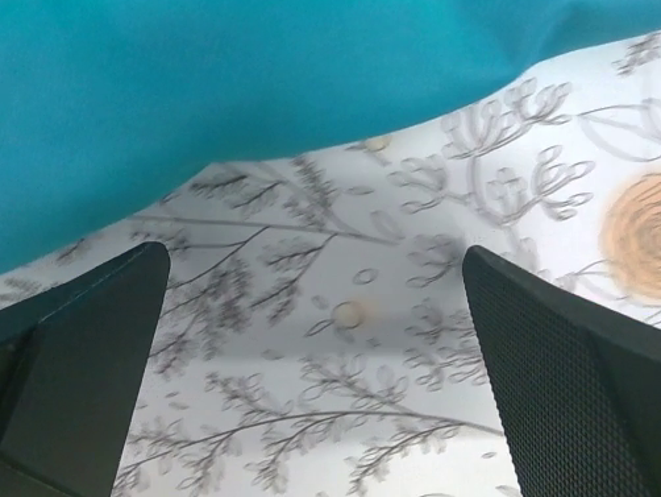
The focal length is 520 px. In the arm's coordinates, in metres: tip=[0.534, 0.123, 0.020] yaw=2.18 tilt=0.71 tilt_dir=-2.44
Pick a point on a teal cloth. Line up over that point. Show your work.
Teal cloth: at (82, 16)
Where the gripper would land: (313, 249)
Gap right in the picture ≈ -0.062 m
Gap up in the picture ≈ 0.067 m
Picture right, in the arm's axes = (cos(yaw), sin(yaw)) = (cos(2.18), sin(2.18)) = (-0.572, 0.820)
Picture up, in the arm's axes = (-sin(yaw), cos(yaw)) = (-0.820, -0.572)
Move = gap right × picture right + gap up × picture up = -0.062 × (-0.572, 0.820) + 0.067 × (-0.820, -0.572) = (-0.019, -0.089) m
Target = tip + move = (0.534, 0.123) + (-0.019, -0.089) = (0.515, 0.034) m
Length of the move = √((-0.019)² + (-0.089)²) = 0.091 m
Lined up before the move (within 0.02 m)? 0.091 ≥ 0.02, so no
